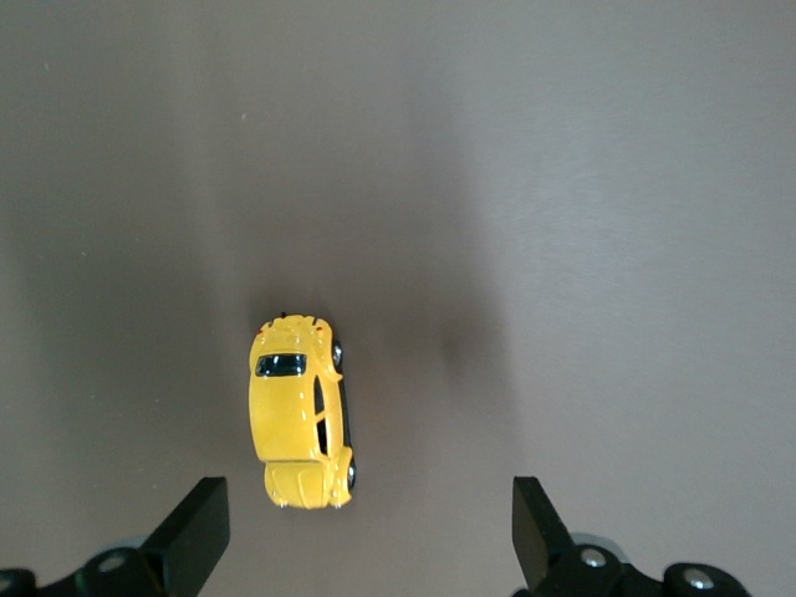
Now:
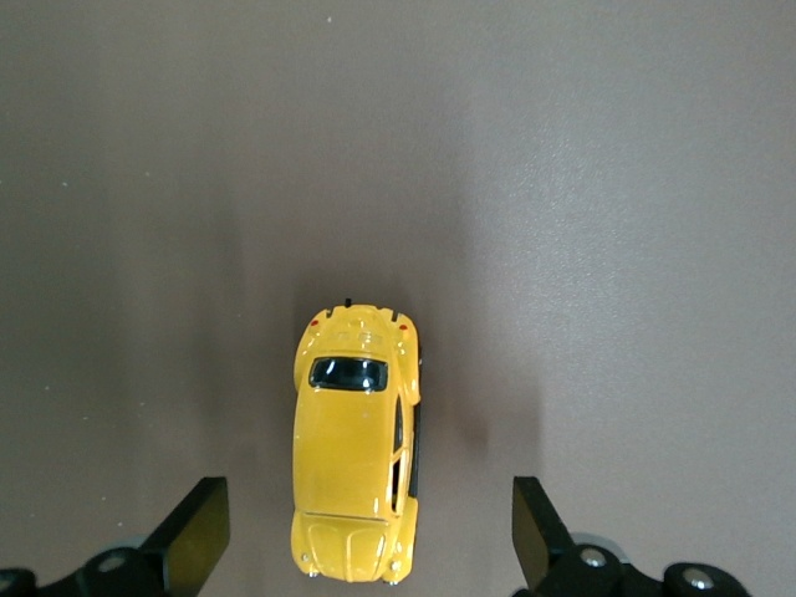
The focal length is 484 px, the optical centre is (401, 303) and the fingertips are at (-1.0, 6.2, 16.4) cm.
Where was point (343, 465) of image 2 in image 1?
[283, 426]
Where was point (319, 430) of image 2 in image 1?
[265, 405]
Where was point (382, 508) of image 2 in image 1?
[315, 453]
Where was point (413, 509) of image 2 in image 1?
[347, 454]
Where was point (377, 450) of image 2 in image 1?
[304, 415]
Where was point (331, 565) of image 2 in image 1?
[292, 498]
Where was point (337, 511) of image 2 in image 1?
[286, 458]
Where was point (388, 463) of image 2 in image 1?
[312, 422]
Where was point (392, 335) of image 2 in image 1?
[311, 335]
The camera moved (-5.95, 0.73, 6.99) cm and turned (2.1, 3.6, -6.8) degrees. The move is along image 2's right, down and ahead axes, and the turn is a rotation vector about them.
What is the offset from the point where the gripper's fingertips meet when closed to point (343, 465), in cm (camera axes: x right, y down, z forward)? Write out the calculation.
In image 1: (283, 426)
Lens distortion: small
Without the rotation = (283, 426) rotated by (-2.1, -3.6, 6.8) degrees = (234, 430)
Shift in x = 234 - 343 = -109 px
Pixels from centre = 234 - 401 = -167 px
Depth = (focal length * move right - pixels from centre * move ahead) / shift = (484 * (-5.95) - (-167) * 6.99) / (-109) = (-2879.8 - (-1167.33)) / (-109) = -1712.47 / (-109) = 15.7 cm
Right of the camera = (x - centre x) * depth / focal length = (343 - 401) * 15.7 / 484 = -1.9 cm
Down from the camera = (y - centre y) * depth / focal length = (465 - 303) * 15.7 / 484 = 5.3 cm
Offset = (right, down, depth) - fingertips = (-1.9, 5.3, 15.7) - (-1.0, 6.2, 16.4) = (-0.9, -0.9, -0.7) cm
Between the fingers? maybe
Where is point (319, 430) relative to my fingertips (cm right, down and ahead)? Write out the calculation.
In image 1: (265, 405)
Lens distortion: small
Without the rotation = (265, 405) rotated by (-2.1, -3.6, 6.8) degrees = (218, 407)
Shift in x = 218 - 319 = -101 px
Pixels from centre = 218 - 401 = -183 px
Depth = (focal length * move right - pixels from centre * move ahead) / shift = (484 * (-5.95) - (-183) * 6.99) / (-101) = (-2879.8 - (-1279.17)) / (-101) = -1600.63 / (-101) = 15.8 cm
Right of the camera = (x - centre x) * depth / focal length = (319 - 401) * 15.8 / 484 = -2.7 cm
Down from the camera = (y - centre y) * depth / focal length = (430 - 303) * 15.8 / 484 = 4.1 cm
Offset = (right, down, depth) - fingertips = (-2.7, 4.1, 15.8) - (-1.0, 6.2, 16.4) = (-1.7, -2.1, -0.6) cm
Between the fingers? no
